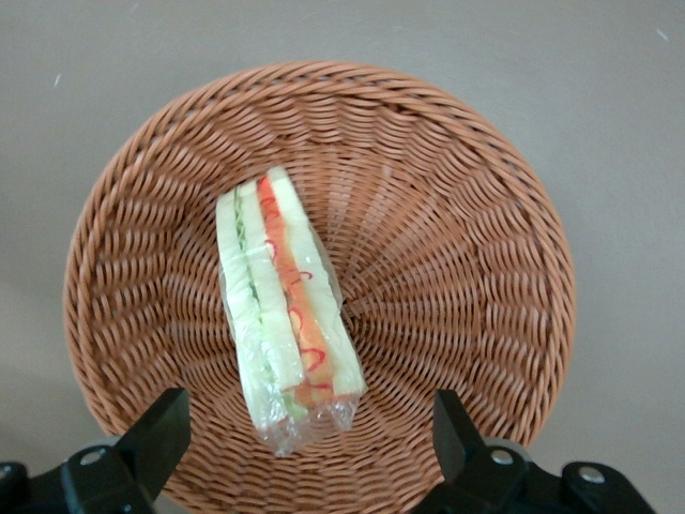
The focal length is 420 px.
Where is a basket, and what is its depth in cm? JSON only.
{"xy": [439, 227], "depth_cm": 26.7}
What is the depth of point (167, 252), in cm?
27.4
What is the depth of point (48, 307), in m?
0.30
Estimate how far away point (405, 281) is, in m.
0.28
